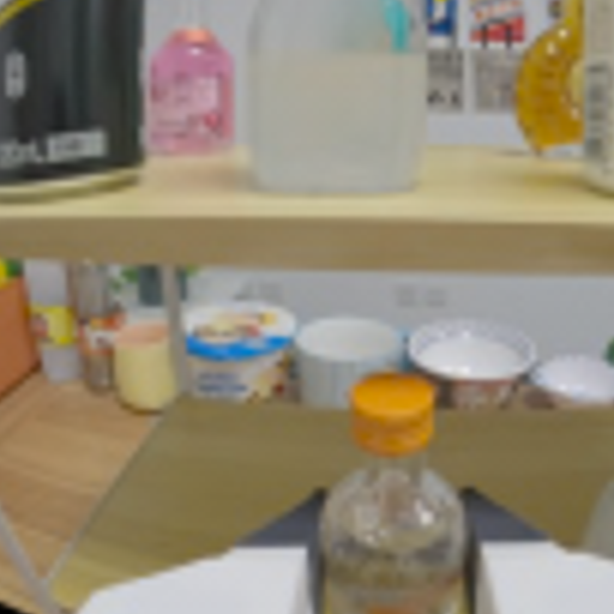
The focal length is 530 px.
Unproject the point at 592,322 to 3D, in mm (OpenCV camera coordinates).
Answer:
(1147, 87, 1914)

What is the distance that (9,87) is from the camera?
0.113 metres

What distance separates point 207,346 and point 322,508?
1.488 ft

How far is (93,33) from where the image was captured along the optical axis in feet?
0.381

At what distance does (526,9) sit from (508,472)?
72.65 inches

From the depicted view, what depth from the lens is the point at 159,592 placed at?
3.13 inches

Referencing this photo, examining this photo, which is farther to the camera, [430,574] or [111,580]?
[111,580]

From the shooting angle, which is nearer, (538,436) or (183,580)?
(183,580)

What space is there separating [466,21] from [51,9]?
1.871 meters

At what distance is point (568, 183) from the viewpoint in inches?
5.36

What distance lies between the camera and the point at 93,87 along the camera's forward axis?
12.1 centimetres

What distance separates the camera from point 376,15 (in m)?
0.103

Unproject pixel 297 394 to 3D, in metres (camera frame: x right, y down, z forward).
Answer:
(-0.012, 0.103, 0.611)

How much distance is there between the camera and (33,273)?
2.079 feet

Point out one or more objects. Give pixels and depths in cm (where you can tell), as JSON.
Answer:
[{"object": "pink bottle", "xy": [195, 87], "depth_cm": 21.7}, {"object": "orange bottle", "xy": [556, 63], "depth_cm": 18.9}, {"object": "small clear bottle", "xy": [394, 538]}]

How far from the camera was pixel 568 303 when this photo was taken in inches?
74.94

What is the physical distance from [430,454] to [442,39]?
174.7 cm

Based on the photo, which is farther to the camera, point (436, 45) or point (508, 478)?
point (436, 45)
